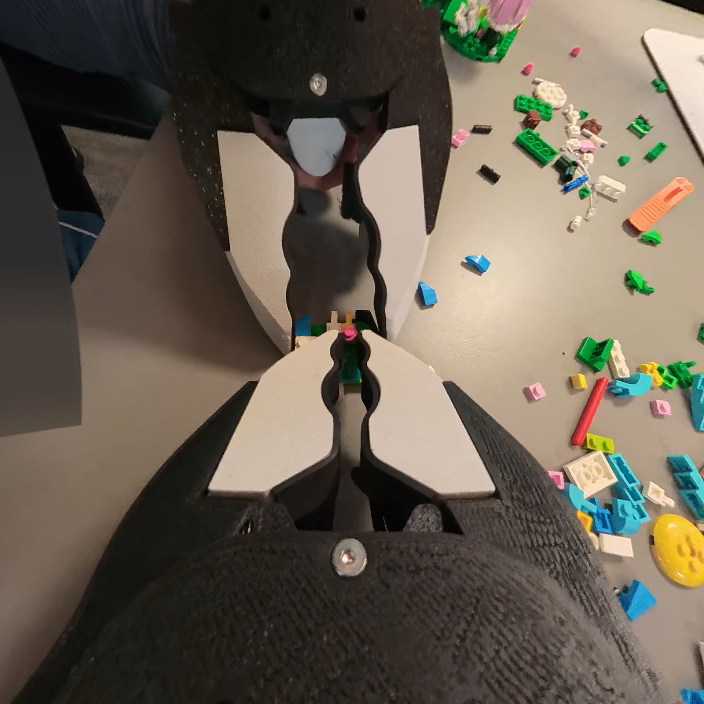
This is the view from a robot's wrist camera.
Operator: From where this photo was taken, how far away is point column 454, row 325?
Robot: 17.5 centimetres.
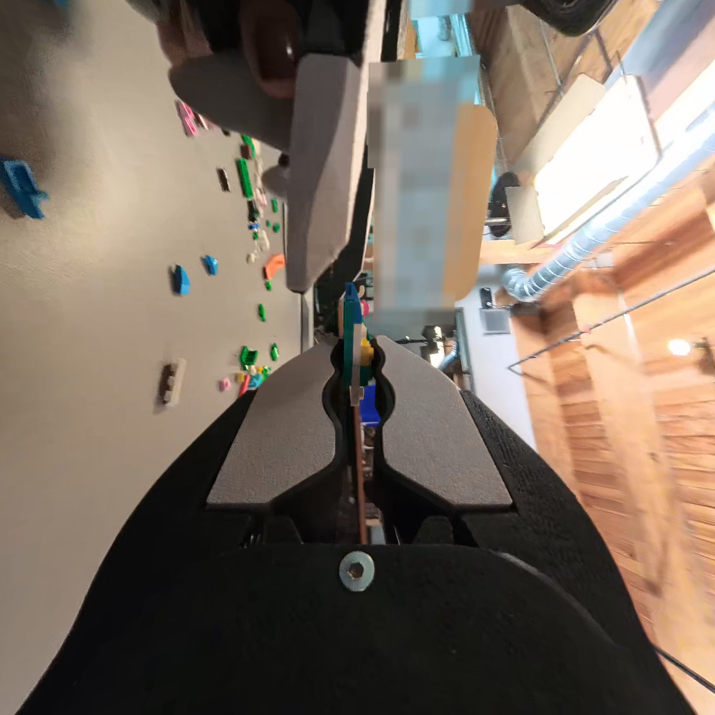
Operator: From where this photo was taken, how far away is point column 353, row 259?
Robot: 15.9 centimetres.
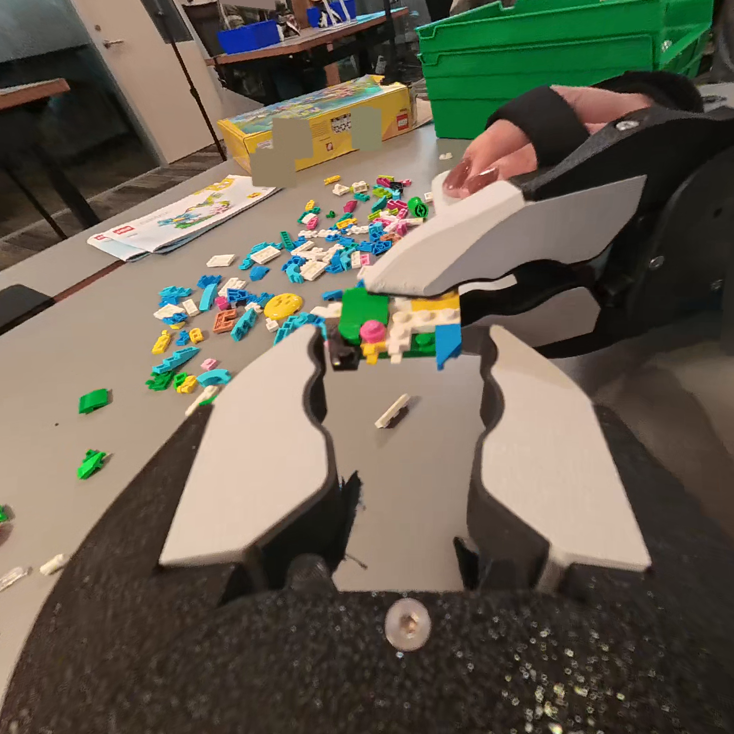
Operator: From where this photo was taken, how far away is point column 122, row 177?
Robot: 366.6 centimetres.
